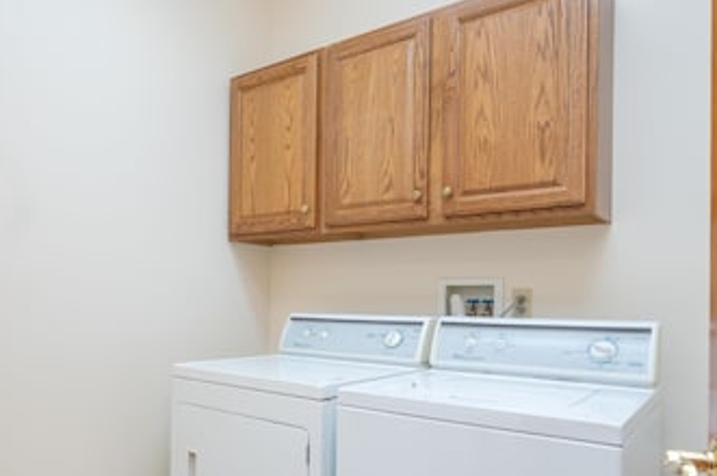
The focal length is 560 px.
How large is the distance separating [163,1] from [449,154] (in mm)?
1364

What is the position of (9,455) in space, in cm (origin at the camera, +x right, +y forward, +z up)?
(-116, 163, -72)

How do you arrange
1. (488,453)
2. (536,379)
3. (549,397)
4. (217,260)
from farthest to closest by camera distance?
(217,260) > (536,379) > (549,397) > (488,453)

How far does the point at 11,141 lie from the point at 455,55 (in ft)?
4.92

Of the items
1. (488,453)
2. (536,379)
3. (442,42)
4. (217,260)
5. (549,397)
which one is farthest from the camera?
(217,260)

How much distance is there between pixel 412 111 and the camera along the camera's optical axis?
6.81 ft

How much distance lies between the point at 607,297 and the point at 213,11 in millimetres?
2020

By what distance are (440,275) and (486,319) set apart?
14.5 inches

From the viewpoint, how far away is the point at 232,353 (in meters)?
2.53

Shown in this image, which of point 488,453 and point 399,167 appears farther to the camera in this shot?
point 399,167

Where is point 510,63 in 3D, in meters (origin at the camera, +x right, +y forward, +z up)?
(0.45, 1.91, 0.52)

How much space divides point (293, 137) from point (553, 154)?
1.04 meters

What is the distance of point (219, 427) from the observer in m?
1.69

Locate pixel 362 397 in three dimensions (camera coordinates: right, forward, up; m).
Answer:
(0.01, 1.41, -0.42)

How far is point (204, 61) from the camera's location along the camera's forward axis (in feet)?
8.34

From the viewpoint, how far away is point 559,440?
116 cm

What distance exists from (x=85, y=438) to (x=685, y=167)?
7.29ft

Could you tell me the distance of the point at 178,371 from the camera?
1841 millimetres

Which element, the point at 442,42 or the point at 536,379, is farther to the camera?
the point at 442,42

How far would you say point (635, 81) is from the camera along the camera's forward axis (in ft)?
6.72

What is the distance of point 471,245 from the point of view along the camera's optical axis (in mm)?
2260

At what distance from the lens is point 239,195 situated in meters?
2.52

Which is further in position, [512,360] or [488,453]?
[512,360]
